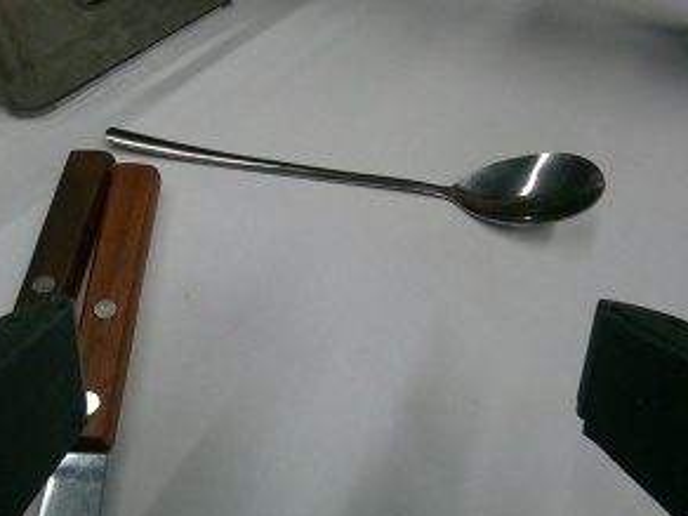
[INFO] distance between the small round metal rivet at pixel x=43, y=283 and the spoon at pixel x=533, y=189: 16.9 cm.
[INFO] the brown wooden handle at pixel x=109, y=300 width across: 1.3 cm.
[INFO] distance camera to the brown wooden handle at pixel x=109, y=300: 14.2 cm.
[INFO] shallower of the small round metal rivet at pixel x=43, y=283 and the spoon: The small round metal rivet.
